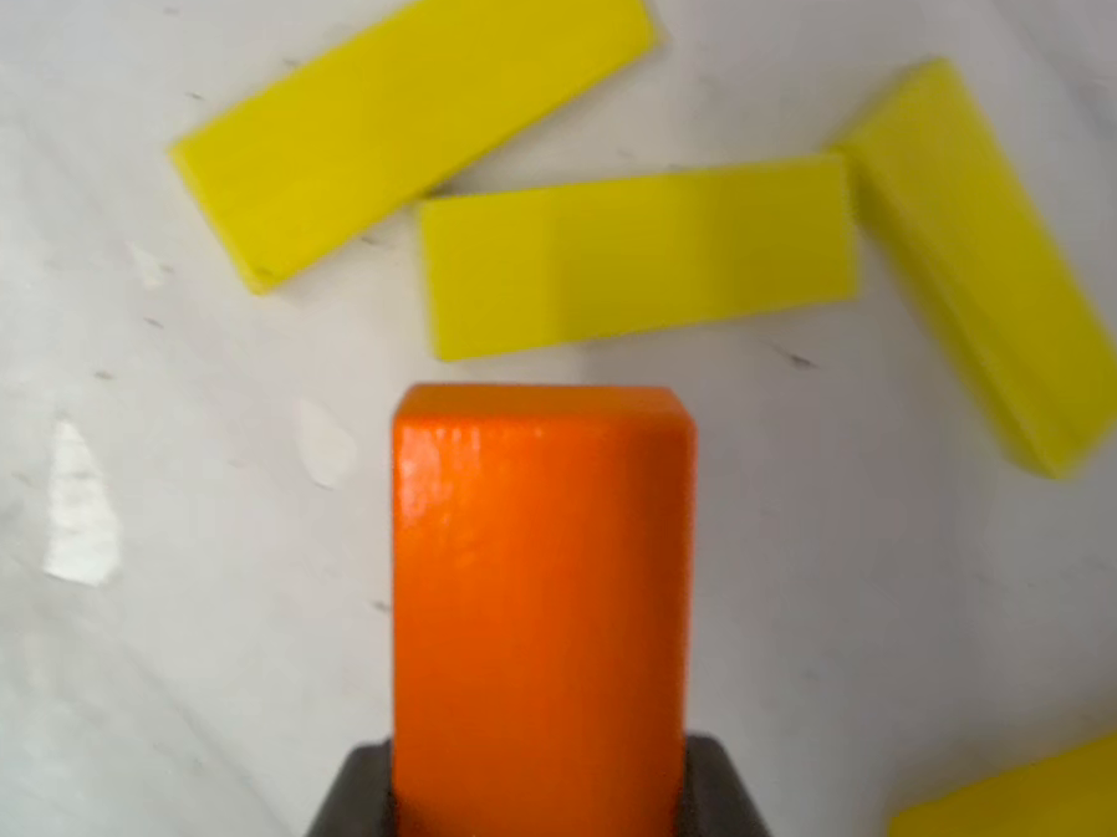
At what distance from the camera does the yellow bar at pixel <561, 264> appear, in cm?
16.4

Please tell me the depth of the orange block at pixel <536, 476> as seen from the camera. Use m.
0.078

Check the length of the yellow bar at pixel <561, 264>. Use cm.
8.9

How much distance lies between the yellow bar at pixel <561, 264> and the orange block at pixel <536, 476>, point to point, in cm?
8.9

